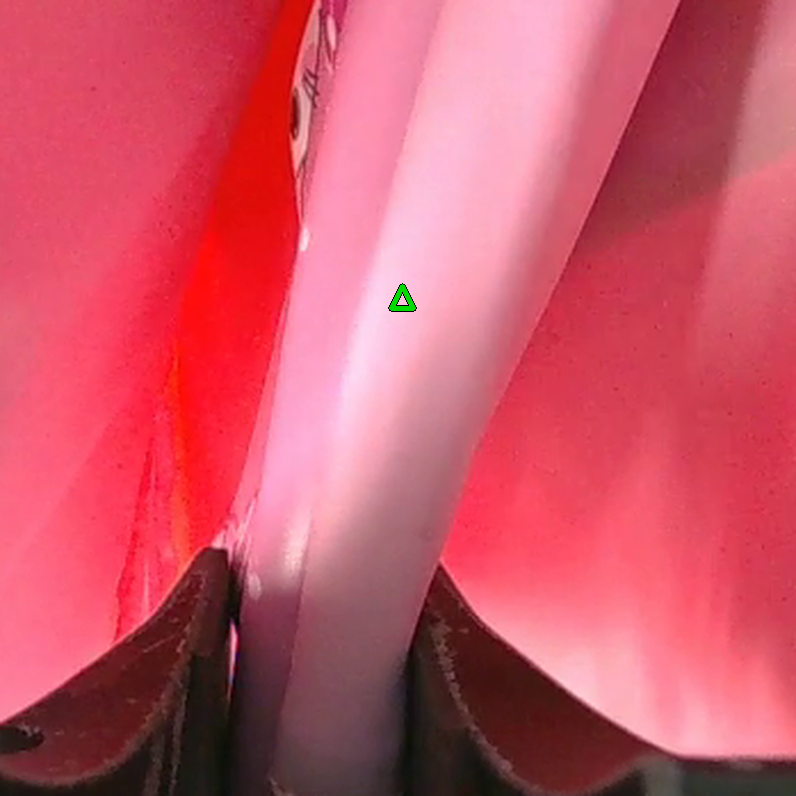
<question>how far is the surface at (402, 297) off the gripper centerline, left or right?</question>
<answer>Right 1.0cm</answer>
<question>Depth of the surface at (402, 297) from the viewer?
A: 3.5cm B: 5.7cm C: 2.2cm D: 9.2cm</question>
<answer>D</answer>
